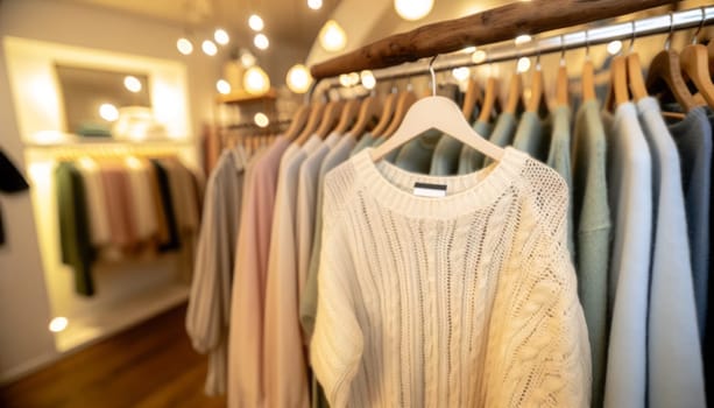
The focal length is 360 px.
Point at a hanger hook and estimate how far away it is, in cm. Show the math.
Location: (433, 76)
Endpoints: (433, 56), (433, 96)
Size in the image = 96 − 56 = 40 px
Real size ≈ 7.5 cm
Depth = focal length × real size ÷ size in the image = 360 × 7.5 ÷ 40 = 67.5 cm
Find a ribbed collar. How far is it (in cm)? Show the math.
Location: (456, 187)
Endpoints: (365, 187), (518, 177)
Size in the image = √((518 − 365)² + (187 − 177)²) = 153 px
Real size ≈ 28.0 cm
Depth = focal length × real size ÷ size in the image = 360 × 28.0 ÷ 153 = 65.9 cm
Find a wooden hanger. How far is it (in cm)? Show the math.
Location: (669, 76)
Endpoints: (670, 13), (686, 111)
Size in the image = √((686 − 670)² + (111 − 13)²) = 99 px
Real size ≈ 18.2 cm
Depth = focal length × real size ÷ size in the image = 360 × 18.2 ÷ 99 = 66.2 cm
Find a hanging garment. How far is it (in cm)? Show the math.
Location: (217, 268)
Endpoints: (207, 394), (226, 152)
Size in the image = √((226 − 207)² + (394 − 152)²) = 243 px
Real size ≈ 75.3 cm
Depth = focal length × real size ÷ size in the image = 360 × 75.3 ÷ 243 = 111.6 cm
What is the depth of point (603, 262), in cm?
57.3
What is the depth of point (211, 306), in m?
1.101
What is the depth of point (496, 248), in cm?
63.5
